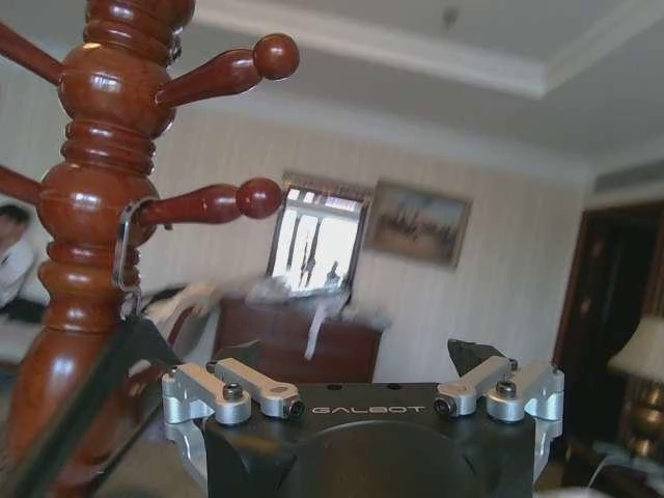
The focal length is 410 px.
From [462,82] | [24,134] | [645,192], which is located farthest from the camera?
[24,134]

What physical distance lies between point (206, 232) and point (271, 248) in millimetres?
543

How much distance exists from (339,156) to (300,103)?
54.4 centimetres

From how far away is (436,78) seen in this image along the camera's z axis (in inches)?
99.11

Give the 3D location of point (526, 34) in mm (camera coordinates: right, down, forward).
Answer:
(997, -1136, 2101)

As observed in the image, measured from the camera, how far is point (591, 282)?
11.018 feet

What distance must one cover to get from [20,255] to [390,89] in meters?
3.06

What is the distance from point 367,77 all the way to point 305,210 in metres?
1.13

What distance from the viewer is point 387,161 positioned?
3.42 meters

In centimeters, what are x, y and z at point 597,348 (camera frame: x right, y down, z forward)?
(215.4, 77.2, 332.1)

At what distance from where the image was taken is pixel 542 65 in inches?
93.57

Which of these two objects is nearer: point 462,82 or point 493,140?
point 462,82

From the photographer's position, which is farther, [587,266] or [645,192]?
[587,266]

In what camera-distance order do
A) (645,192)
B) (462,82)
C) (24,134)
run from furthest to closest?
(24,134)
(645,192)
(462,82)

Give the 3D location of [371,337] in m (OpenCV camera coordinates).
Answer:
(0.272, 0.601, 2.936)

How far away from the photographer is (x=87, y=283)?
0.32 metres

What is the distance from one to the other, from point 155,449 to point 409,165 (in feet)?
8.99

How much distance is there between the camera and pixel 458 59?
240.8cm

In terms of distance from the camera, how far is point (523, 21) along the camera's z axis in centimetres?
200.2

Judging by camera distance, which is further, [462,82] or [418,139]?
[418,139]

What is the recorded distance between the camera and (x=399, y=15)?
7.053ft

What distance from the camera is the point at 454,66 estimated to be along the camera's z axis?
2.41 m

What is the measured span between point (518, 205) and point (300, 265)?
6.282 feet
